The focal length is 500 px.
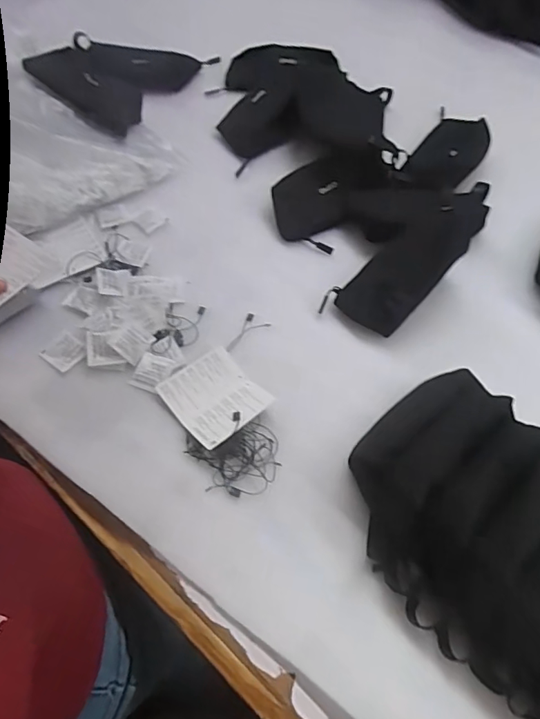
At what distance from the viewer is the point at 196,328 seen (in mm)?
586

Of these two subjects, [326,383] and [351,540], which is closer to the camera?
[351,540]

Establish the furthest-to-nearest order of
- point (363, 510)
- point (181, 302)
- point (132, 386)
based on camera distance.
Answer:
point (181, 302), point (132, 386), point (363, 510)

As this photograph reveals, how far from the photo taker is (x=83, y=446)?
50.2 centimetres

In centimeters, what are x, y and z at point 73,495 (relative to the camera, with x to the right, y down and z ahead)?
(-18.9, 13.1, 48.0)

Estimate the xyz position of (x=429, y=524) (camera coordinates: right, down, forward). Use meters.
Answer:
(0.138, 0.142, 0.432)

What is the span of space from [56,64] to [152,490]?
637 mm

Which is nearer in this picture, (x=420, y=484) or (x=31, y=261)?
(x=420, y=484)

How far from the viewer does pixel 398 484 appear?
1.464 ft

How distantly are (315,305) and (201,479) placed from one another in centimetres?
25.4

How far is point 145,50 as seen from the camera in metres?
0.821

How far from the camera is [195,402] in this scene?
0.534m

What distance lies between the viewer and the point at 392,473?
451mm

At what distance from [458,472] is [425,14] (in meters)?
0.919

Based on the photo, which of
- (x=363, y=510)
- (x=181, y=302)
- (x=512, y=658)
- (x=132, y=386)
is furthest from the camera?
(x=181, y=302)

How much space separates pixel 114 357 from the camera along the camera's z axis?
54.7 cm

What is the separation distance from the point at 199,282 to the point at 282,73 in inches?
17.08

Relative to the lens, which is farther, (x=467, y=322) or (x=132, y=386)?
(x=467, y=322)

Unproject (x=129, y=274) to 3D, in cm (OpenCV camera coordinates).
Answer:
(-16.8, -10.2, 60.0)

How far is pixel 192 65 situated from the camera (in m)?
0.836

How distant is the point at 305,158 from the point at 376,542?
52.2 centimetres

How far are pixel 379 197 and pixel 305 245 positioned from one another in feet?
0.400

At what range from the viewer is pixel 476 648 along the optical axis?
1.380 feet
